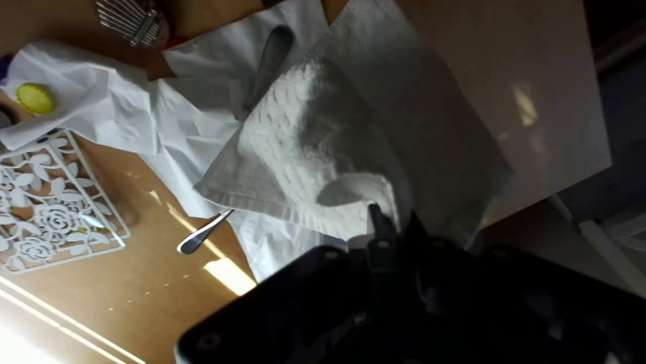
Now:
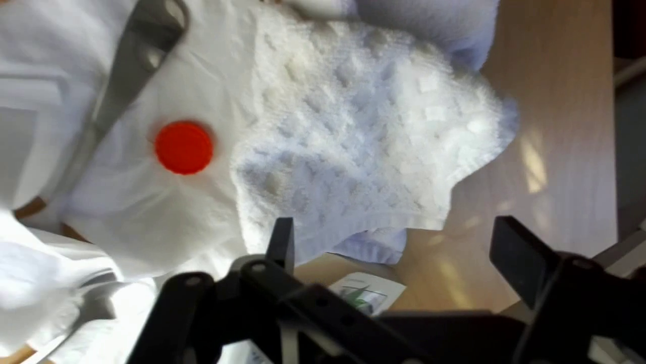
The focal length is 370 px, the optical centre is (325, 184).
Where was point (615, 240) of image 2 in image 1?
[610, 164]
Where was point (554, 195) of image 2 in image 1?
[546, 127]
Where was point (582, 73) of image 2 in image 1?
[557, 38]
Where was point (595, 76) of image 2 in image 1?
[568, 38]
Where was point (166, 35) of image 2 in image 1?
[283, 45]
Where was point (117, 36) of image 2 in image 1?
[261, 50]
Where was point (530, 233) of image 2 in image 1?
on the gripper
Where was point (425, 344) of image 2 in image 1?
on the gripper
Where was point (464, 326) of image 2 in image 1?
on the gripper
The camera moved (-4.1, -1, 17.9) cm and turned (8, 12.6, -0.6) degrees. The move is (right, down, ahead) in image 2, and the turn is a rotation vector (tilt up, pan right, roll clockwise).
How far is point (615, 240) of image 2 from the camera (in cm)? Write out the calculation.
In image 1: (610, 164)
Lens distortion: small
Corrected for the turn = (610, 164) rotated by (-8, -12.6, 0.6) degrees = (498, 217)
Shift in x = 498 - 615 = -117 px
Pixels from centre = 498 - 325 = 173 px
Depth = (focal length × move right - pixels from centre × move ahead) / shift = (370 × (-4.1) - 173 × 17.9) / (-117) = (-1517 - 3096.7) / (-117) = -4613.7 / (-117) = 39.4 cm
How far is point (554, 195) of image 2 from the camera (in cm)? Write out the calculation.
In image 1: (546, 127)
Lens distortion: small
Corrected for the turn = (546, 127) rotated by (-8, -12.6, 0.6) degrees = (446, 184)
Shift in x = 446 - 554 = -108 px
Pixels from centre = 446 - 325 = 121 px
Depth = (focal length × move right - pixels from centre × move ahead) / shift = (370 × (-4.1) - 121 × 17.9) / (-108) = (-1517 - 2165.9) / (-108) = -3682.9 / (-108) = 34.1 cm
